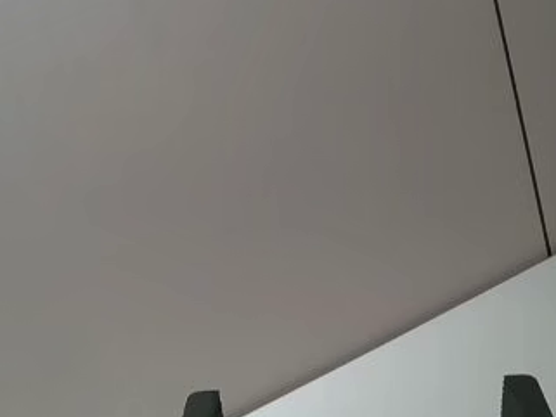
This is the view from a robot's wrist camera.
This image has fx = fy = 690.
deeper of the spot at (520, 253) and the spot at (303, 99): the spot at (520, 253)
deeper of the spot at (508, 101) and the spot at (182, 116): the spot at (508, 101)
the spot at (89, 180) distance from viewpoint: 0.52 metres
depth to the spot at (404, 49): 0.59 metres
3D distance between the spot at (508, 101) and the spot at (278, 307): 0.29 metres
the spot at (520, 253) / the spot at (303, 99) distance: 0.28 metres
